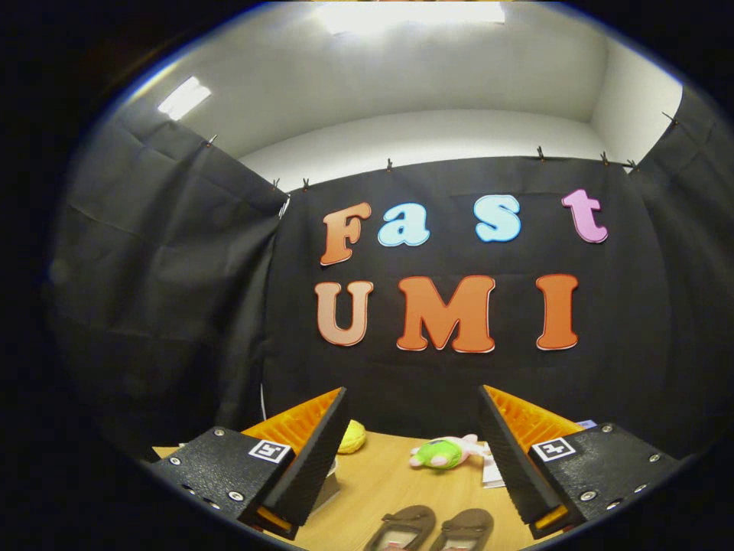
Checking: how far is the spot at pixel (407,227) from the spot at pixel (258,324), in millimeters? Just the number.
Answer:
901
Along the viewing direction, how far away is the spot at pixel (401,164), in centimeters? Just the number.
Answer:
126
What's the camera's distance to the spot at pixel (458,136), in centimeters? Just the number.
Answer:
177
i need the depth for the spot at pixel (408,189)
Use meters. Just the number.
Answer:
1.15
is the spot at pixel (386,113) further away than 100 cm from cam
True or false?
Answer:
True.
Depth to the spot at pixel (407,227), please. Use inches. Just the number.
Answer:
42
